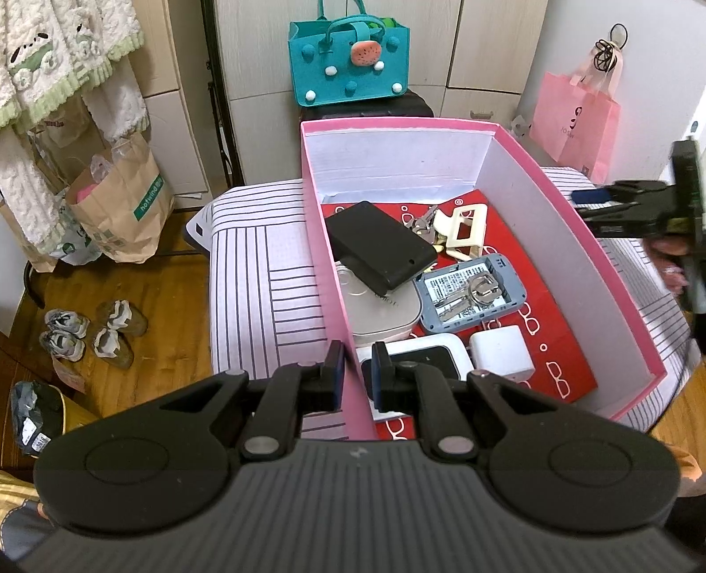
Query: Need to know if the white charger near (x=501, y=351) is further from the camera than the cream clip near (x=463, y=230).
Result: No
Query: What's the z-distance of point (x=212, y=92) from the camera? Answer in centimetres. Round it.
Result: Around 98 cm
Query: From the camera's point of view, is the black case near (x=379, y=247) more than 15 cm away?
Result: Yes
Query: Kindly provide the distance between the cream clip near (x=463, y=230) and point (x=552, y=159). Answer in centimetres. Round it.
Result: Around 86 cm
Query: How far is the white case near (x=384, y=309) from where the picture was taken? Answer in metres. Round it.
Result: Around 0.25 m
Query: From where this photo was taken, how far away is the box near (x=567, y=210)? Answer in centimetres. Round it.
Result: Around 23 cm
